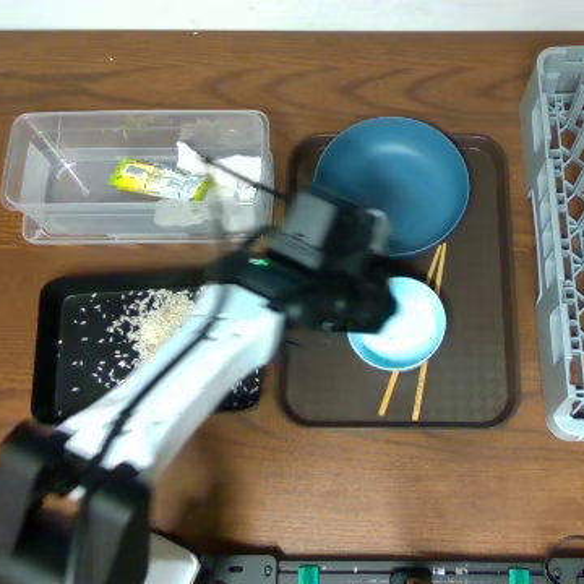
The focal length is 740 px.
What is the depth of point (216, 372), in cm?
51.2
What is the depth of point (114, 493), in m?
0.41
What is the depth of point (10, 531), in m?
0.43
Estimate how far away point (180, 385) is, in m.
0.49
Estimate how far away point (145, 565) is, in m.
0.47
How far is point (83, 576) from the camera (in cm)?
42.3
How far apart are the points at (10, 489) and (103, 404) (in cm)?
7.0
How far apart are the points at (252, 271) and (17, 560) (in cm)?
25.8
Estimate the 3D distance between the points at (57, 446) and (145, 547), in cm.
8.4
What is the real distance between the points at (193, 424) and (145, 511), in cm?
9.1
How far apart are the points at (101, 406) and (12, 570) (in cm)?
10.6
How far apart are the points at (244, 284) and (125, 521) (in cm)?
21.5
